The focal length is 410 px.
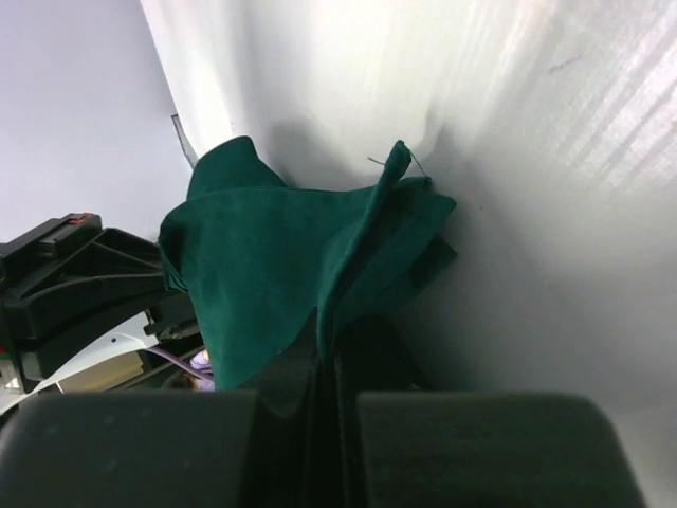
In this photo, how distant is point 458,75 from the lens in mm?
96

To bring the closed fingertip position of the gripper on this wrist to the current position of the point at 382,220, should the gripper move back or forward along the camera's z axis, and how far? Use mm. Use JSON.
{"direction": "back", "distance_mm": 32}

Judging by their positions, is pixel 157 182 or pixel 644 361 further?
pixel 157 182

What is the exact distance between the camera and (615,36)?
6.4cm

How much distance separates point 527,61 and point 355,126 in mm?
75

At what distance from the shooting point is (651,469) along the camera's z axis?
9.5cm

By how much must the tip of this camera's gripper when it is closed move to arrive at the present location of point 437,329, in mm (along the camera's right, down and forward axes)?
(40, 9, 6)

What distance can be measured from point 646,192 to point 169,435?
8.0cm

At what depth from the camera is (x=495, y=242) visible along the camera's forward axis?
4.26 inches

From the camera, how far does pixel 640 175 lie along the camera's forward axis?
0.227 feet

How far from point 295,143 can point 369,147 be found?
0.072 m

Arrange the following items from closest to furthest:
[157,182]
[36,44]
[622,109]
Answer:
[622,109]
[36,44]
[157,182]

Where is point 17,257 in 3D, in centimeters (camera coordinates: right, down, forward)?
(-18.8, 0.3, 24.1)

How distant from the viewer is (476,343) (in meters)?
0.135

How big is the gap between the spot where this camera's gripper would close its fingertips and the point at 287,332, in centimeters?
2.4

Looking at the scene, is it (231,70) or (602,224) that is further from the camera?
(231,70)

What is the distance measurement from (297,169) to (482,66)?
0.141m

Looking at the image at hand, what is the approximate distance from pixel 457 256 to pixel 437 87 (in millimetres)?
50

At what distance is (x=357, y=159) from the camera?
0.158 meters

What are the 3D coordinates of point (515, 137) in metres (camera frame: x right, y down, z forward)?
(0.040, -0.025, 0.089)

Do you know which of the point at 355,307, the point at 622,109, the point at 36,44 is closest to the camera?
the point at 622,109

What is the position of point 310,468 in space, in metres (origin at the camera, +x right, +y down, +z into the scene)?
(-0.004, 0.034, 0.065)

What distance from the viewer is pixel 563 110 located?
0.077 meters

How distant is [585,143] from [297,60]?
0.124 meters

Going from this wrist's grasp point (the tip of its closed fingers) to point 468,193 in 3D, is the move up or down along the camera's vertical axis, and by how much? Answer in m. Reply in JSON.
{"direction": "up", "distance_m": 0.036}

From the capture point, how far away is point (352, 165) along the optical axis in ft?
0.534
